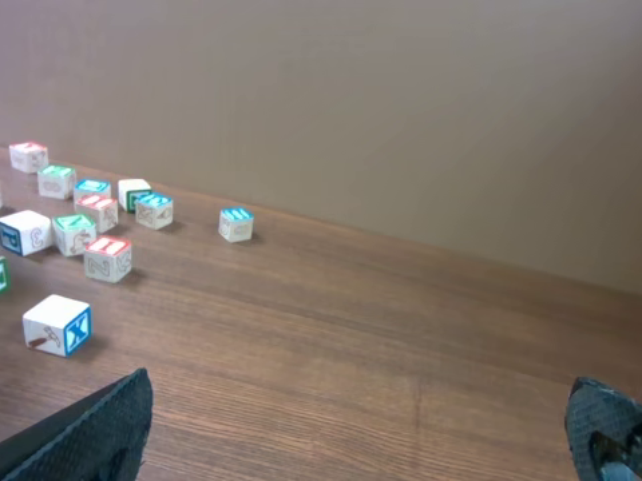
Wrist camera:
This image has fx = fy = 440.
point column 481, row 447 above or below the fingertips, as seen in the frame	below
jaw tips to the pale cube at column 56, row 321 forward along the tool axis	17.9 cm
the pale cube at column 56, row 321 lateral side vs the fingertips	left
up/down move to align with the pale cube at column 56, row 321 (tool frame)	10.8 cm down
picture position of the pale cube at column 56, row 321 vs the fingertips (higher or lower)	higher
